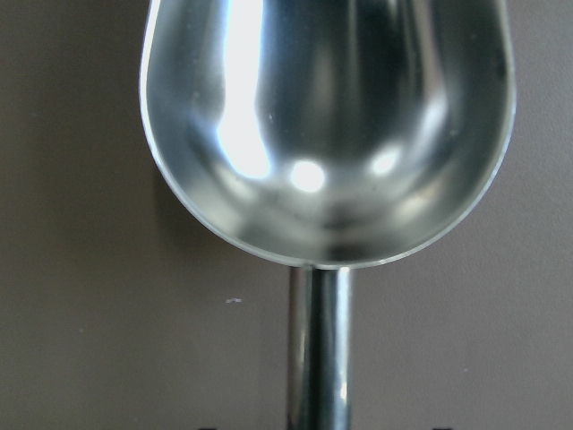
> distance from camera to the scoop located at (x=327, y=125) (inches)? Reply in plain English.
I'd estimate 5.5 in.
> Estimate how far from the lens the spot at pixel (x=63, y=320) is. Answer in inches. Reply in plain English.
Roughly 6.2 in.
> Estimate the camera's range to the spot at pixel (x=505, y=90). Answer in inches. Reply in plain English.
Roughly 5.3 in.
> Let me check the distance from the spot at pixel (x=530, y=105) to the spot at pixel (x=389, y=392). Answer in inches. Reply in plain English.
Roughly 4.8 in in a straight line.
